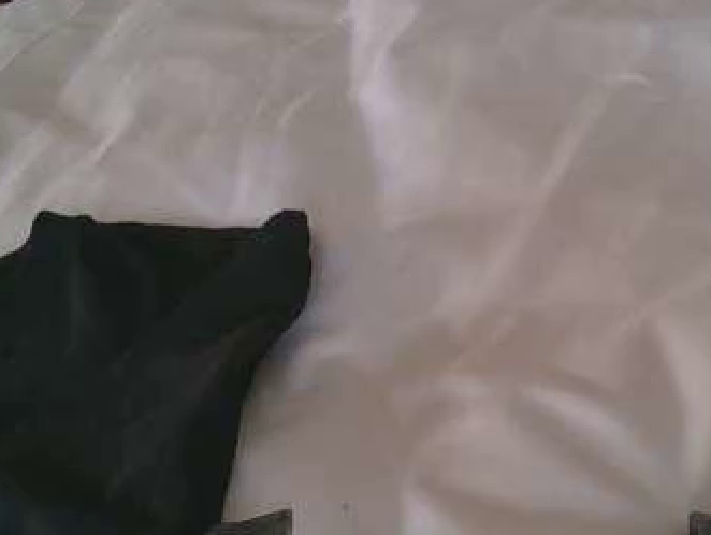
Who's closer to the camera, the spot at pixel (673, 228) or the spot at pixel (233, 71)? the spot at pixel (673, 228)
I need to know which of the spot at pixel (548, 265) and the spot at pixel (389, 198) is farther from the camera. the spot at pixel (389, 198)
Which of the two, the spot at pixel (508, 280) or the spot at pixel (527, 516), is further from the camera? the spot at pixel (508, 280)
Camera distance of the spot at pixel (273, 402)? 31.4 cm
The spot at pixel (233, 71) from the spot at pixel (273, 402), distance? 38.2 cm
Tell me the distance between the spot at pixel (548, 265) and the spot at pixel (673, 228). 4.7 cm
